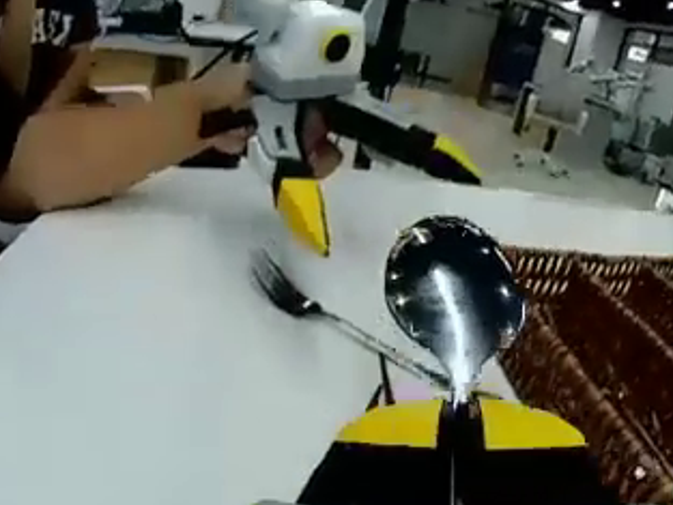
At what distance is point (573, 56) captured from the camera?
4.563m

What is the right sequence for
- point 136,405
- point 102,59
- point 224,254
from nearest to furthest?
point 136,405 < point 224,254 < point 102,59

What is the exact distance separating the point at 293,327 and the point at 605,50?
5803 millimetres

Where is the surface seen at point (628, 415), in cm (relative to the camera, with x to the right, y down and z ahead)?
(17.5, 11.2, 23.2)

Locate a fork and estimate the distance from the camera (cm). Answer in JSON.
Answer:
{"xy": [334, 319], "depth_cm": 30.8}

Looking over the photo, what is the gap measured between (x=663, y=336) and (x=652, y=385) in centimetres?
10.8

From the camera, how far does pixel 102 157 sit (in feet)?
1.217

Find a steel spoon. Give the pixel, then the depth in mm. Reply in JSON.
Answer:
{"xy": [452, 286], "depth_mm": 134}

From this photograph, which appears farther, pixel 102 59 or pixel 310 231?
pixel 102 59

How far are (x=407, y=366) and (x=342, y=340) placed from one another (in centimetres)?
4.6

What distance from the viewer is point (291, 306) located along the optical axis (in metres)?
0.313

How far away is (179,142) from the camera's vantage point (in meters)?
0.381

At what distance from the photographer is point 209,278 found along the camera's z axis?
1.098 feet

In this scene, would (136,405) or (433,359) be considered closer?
(136,405)

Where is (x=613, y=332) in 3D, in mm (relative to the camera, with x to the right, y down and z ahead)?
(191, 62, 276)

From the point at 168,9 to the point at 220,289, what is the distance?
2.228 m

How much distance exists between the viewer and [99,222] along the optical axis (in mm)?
373

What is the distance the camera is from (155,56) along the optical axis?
1721 mm

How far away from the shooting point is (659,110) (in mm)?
4378
